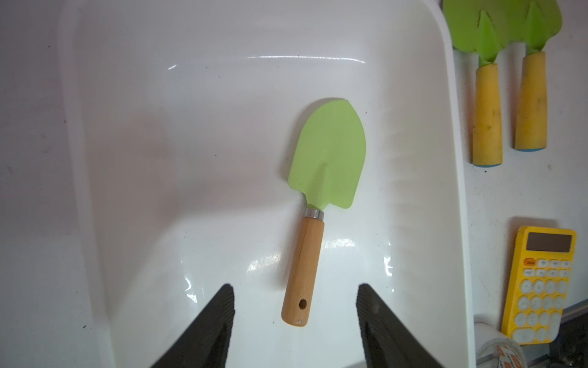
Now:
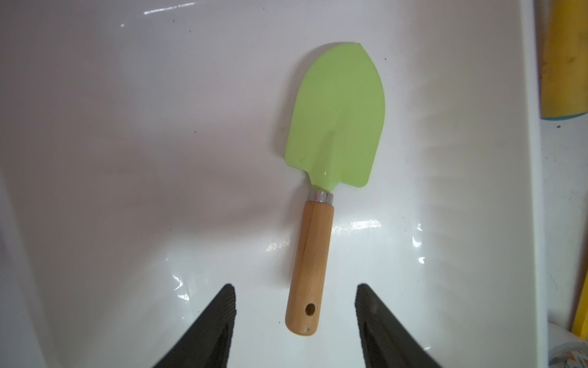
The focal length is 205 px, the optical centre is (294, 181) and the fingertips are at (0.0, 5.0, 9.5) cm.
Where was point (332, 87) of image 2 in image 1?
[327, 130]
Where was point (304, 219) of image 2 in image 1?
[300, 231]
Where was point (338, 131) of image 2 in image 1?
[330, 163]
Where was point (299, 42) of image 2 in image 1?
[303, 95]
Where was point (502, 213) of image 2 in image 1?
[443, 233]
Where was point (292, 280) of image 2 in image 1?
[289, 280]
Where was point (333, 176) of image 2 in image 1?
[324, 198]
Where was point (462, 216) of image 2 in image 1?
[418, 234]
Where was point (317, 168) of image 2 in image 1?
[312, 191]
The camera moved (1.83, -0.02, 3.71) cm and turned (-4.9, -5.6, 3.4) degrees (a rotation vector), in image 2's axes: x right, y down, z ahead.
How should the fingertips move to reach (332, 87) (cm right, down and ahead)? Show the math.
In image 1: (327, 130)
Lens distortion: small
Corrected for the turn = (327, 130) rotated by (4.9, 5.6, -3.4) degrees = (345, 107)
Disparity in y = 107 - 87 = 20 px
Pixels from centre = 107 - 181 = -74 px
Depth = (focal length * move down - pixels from centre * move ahead) / disparity = (205 * (-0.02) - (-74) * 3.71) / 20 = (-4.1 - (-274.54)) / 20 = 270.44 / 20 = 13.5 cm
Right of the camera ≈ 2.5 cm
Down from the camera ≈ -5.8 cm
Offset = (right, down, depth) - fingertips = (2.5, -5.8, 13.5) - (0.0, 5.0, 9.5) = (2.5, -10.8, 4.0) cm
If I closed now, would that point be between the fingertips? no
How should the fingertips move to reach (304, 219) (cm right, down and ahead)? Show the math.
In image 1: (300, 231)
Lens distortion: small
Corrected for the turn = (300, 231) rotated by (4.9, 5.6, -3.4) degrees = (322, 212)
Disparity in x = 322 - 304 = 18 px
Pixels from centre = 322 - 294 = 28 px
Depth = (focal length * move right - pixels from centre * move ahead) / disparity = (205 * 1.83 - 28 * 3.71) / 18 = (375.15 - 103.88) / 18 = 271.27 / 18 = 15.1 cm
Right of the camera ≈ 0.7 cm
Down from the camera ≈ 2.6 cm
Offset = (right, down, depth) - fingertips = (0.7, 2.6, 15.1) - (0.0, 5.0, 9.5) = (0.7, -2.4, 5.6) cm
If I closed now, would that point be between the fingertips? no
